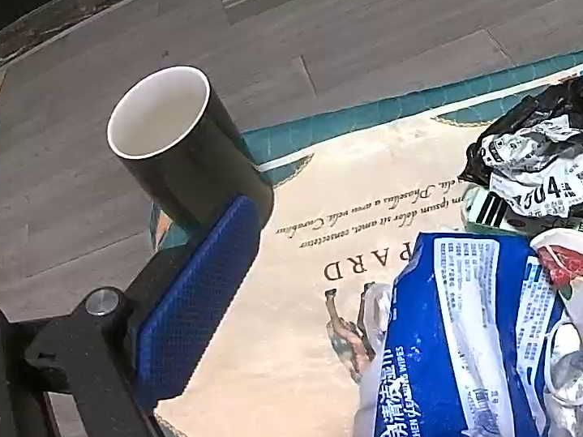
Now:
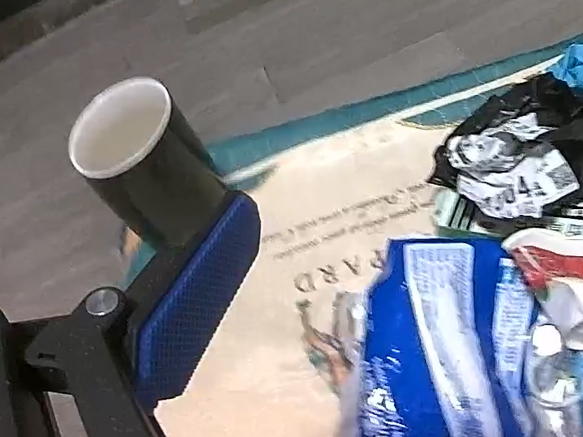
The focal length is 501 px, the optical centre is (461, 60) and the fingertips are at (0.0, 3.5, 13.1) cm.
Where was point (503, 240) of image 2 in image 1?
[531, 238]
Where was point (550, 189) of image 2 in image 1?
[579, 190]
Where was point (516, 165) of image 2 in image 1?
[547, 165]
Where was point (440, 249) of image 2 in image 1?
[468, 244]
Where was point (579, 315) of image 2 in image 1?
out of view
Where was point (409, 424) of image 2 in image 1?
[426, 413]
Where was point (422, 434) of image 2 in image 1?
[439, 424]
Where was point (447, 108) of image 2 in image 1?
[482, 106]
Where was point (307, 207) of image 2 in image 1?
[339, 198]
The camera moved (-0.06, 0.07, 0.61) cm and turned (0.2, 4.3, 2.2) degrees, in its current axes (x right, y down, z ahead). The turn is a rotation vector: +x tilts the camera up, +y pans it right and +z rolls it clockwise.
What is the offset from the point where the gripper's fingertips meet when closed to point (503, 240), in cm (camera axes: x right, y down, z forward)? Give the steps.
Same point in image 1: (531, 238)
Lens distortion: small
Without the rotation = (531, 238) rotated by (-0.2, -4.3, -2.2) degrees = (500, 236)
Disparity in y = 236 − 240 = -4 px, too small to triangulate
Estimated depth ≈ 26.0 cm
Right of the camera ≈ 2.3 cm
Down from the camera ≈ 9.8 cm
Offset = (right, down, depth) − fingertips = (2.3, 9.8, 26.0) − (0.0, 3.5, 13.1) = (2.3, 6.3, 12.9) cm
Between the fingers? no
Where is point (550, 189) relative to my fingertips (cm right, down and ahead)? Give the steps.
Same point in image 1: (579, 190)
Lens distortion: small
Without the rotation = (579, 190) rotated by (-0.2, -4.3, -2.2) degrees = (545, 186)
Disparity in x = 545 − 550 = -5 px, too small to triangulate
Estimated depth ≈ 26.7 cm
Right of the camera ≈ 4.9 cm
Down from the camera ≈ 7.1 cm
Offset = (right, down, depth) − fingertips = (4.9, 7.1, 26.7) − (0.0, 3.5, 13.1) = (4.9, 3.6, 13.6) cm
Between the fingers? no
